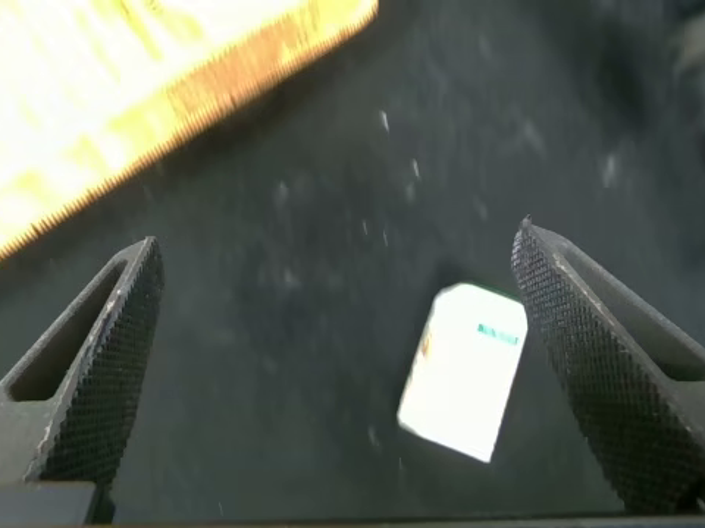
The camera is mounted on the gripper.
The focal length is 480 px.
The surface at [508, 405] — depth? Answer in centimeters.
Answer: 29.1 cm
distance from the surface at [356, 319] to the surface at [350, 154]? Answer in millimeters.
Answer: 105 mm
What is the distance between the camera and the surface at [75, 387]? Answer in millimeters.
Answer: 71 mm
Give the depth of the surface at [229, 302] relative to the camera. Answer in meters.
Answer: 0.279 m
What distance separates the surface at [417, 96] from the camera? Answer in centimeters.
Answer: 31.9 cm
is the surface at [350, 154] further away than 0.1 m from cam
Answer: Yes
